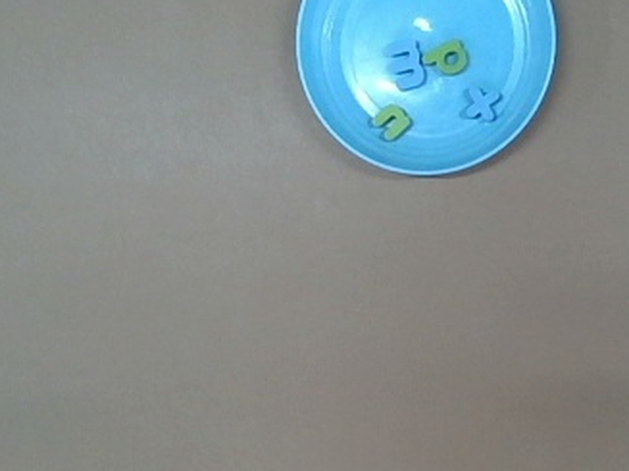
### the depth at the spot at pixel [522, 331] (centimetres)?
Around 60.1 centimetres.

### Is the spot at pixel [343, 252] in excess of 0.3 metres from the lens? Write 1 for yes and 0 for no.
1

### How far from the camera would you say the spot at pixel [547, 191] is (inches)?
Around 23.3 inches.

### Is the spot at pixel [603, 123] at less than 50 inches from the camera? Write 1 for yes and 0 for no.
1

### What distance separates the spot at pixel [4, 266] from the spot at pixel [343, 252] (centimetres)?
Around 29.4 centimetres.

